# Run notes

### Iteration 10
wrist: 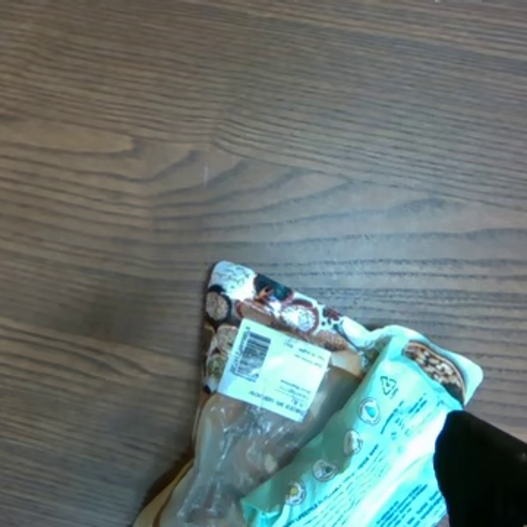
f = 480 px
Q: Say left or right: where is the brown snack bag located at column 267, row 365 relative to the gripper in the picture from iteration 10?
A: right
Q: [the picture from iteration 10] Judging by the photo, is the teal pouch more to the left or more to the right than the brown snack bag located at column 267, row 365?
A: right

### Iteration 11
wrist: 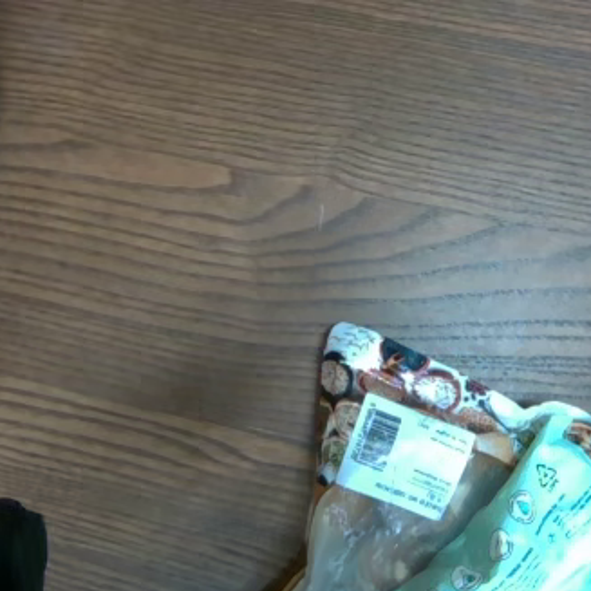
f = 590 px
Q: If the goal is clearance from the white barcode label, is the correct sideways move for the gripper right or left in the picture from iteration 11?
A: left
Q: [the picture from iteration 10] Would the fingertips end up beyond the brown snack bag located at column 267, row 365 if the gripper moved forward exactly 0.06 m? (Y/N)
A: N
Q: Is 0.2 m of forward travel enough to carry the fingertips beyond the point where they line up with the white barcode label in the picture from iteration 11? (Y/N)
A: Y
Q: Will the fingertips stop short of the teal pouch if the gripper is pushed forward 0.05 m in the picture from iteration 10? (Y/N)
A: Y
